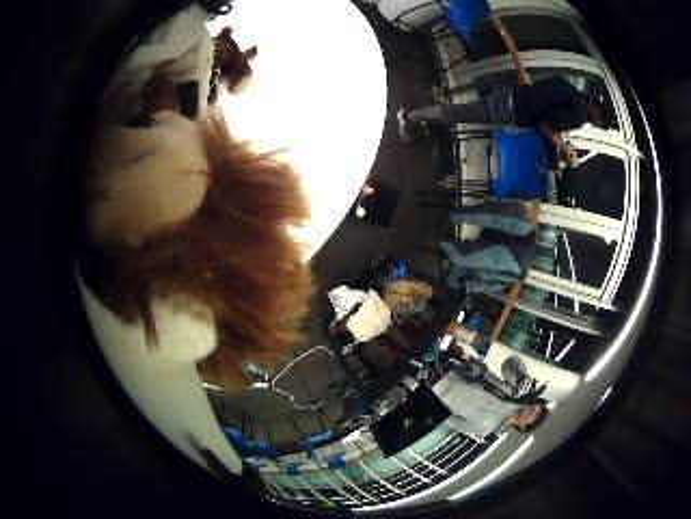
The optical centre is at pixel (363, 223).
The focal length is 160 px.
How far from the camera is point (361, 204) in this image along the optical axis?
3.478ft

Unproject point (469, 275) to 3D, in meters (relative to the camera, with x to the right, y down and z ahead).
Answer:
(0.836, 0.452, 1.137)

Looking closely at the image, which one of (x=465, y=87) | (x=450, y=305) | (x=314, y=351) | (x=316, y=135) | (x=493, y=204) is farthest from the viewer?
(x=465, y=87)

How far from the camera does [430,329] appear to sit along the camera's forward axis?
72.5 centimetres

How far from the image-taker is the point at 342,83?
0.995 feet

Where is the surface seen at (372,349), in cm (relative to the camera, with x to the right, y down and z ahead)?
(7.2, 150.1, 157.2)

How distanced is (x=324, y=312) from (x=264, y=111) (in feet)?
4.510

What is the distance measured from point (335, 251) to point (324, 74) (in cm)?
107.7

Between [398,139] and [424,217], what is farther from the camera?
[424,217]

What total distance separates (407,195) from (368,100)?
4.060ft

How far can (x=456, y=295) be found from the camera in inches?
32.64

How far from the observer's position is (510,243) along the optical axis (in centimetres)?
90.3

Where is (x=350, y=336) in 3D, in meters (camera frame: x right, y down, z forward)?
(-0.121, 0.917, 1.108)

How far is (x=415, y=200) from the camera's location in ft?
5.239

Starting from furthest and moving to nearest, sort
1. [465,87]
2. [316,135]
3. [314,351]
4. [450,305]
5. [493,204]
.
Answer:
[465,87] → [314,351] → [493,204] → [450,305] → [316,135]

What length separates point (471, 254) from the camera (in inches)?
38.60

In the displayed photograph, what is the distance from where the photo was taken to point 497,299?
201.7 centimetres

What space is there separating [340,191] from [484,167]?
242.9 cm

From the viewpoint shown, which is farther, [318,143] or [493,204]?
[493,204]

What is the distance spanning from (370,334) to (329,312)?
0.380 m

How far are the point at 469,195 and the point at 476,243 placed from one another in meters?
0.445

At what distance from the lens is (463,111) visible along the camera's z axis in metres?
1.010

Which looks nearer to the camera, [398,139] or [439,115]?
[439,115]
